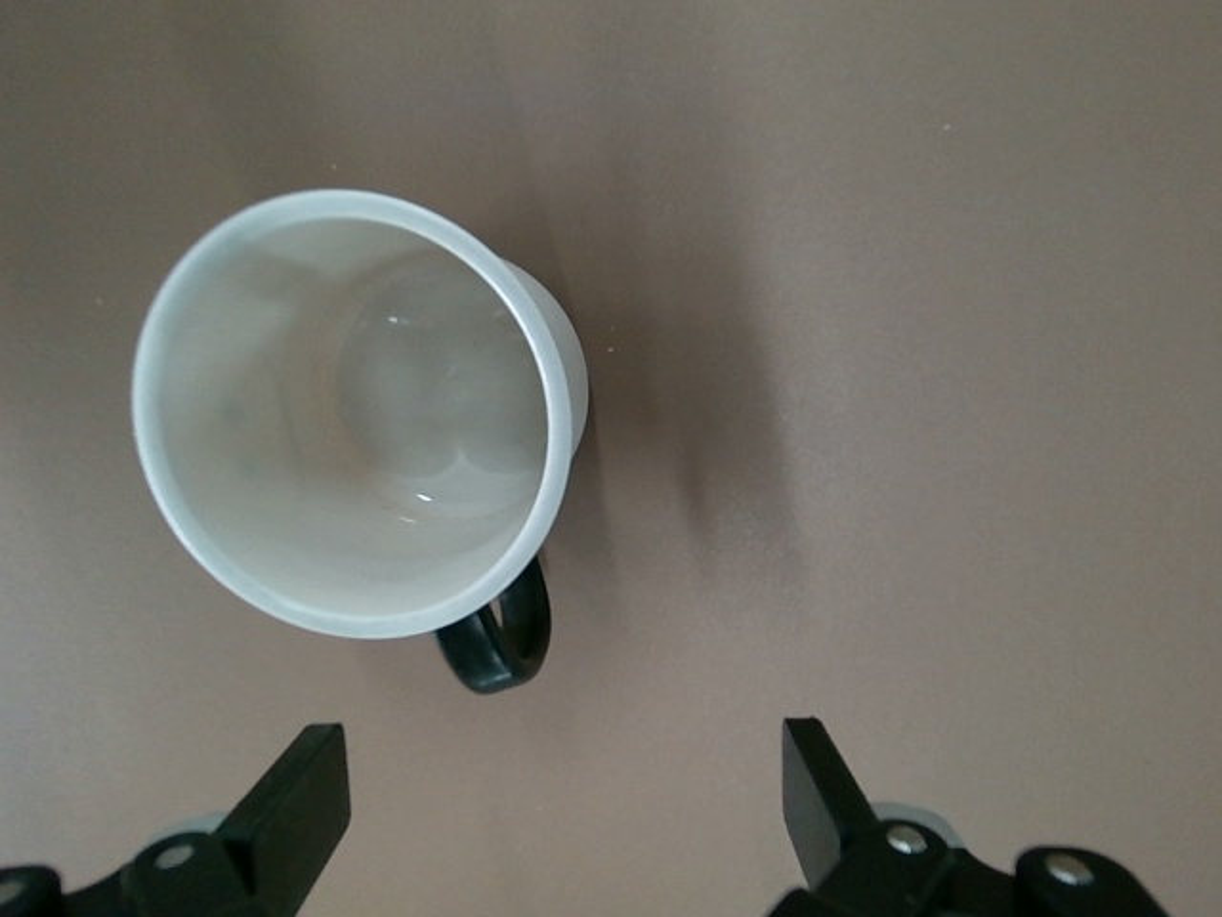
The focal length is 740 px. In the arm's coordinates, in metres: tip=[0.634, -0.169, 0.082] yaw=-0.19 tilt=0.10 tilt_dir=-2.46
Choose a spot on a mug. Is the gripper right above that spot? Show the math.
Mug: pixel (358, 386)
Spot straight below the gripper: (598, 588)
Gap right in the picture: about -0.078 m
Gap up in the picture: about 0.068 m
Picture right, in the arm's axes = (cos(yaw), sin(yaw)) = (cos(-0.19), sin(-0.19)) = (0.982, -0.189)
Picture up, in the arm's axes = (-sin(yaw), cos(yaw)) = (0.189, 0.982)
Move = gap right * picture right + gap up * picture up = -0.078 * (0.982, -0.189) + 0.068 * (0.189, 0.982) = (-0.064, 0.082) m
New position = tip + move = (0.634, -0.169) + (-0.064, 0.082) = (0.570, -0.087) m
Distance to move = sqrt((-0.064)^2 + 0.082^2) = 0.104 m
Lined up (within 0.02 m)? 0.104 >= 0.02, so no
